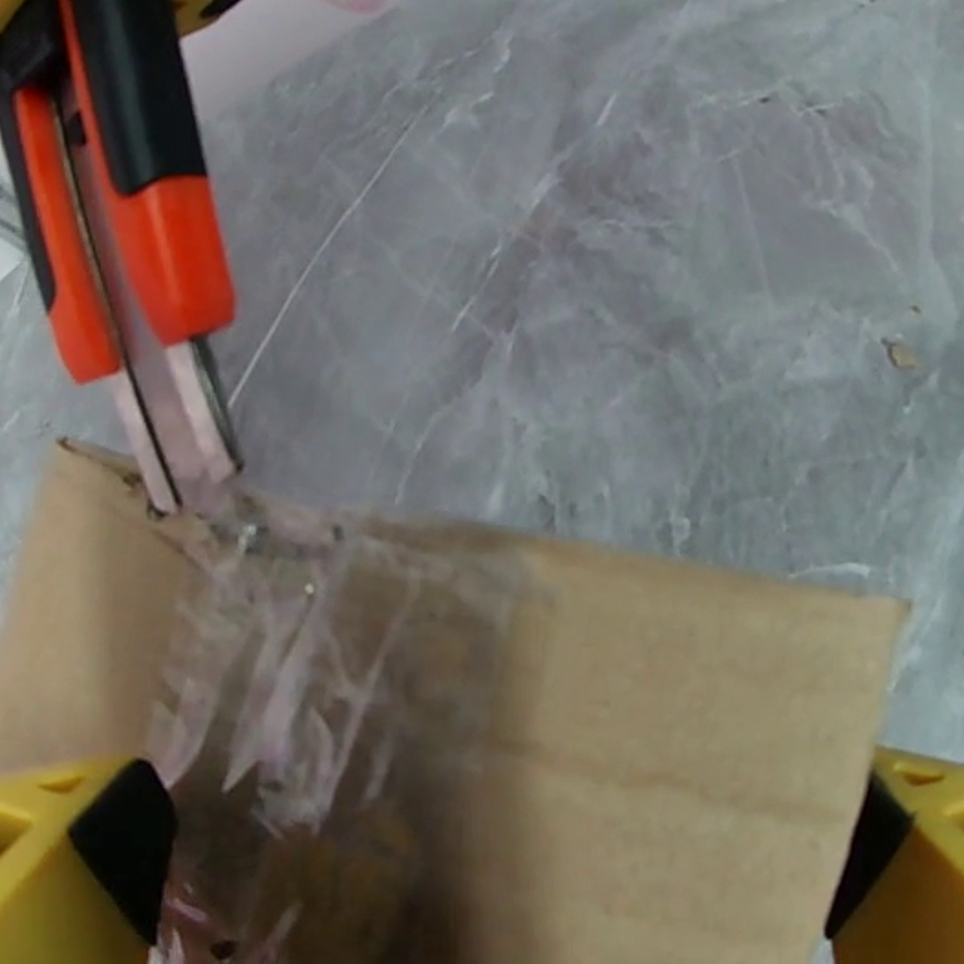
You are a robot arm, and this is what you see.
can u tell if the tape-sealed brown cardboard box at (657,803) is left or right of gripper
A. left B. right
B
